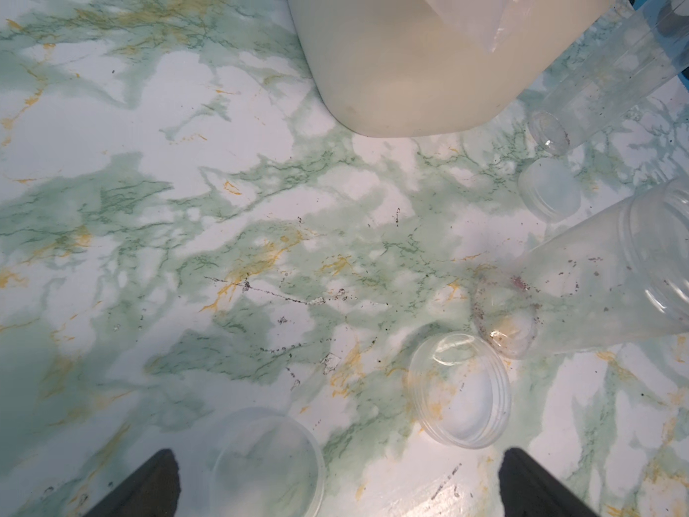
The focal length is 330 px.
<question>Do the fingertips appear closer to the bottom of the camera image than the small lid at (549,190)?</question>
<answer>Yes.</answer>
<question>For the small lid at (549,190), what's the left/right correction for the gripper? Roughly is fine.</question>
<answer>Looks like 8 inches right.</answer>
